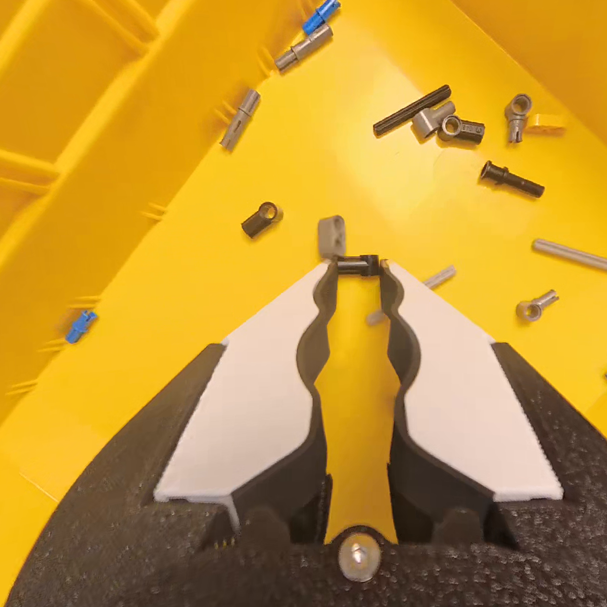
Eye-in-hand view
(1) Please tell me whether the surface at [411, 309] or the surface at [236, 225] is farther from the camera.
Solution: It would be the surface at [236, 225].
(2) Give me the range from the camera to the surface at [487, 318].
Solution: About 14.6 centimetres from the camera.
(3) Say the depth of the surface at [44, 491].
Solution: Around 19.2 centimetres.
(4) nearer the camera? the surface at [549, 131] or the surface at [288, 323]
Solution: The surface at [288, 323] is closest.
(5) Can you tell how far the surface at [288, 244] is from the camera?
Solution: That's 15.8 centimetres.
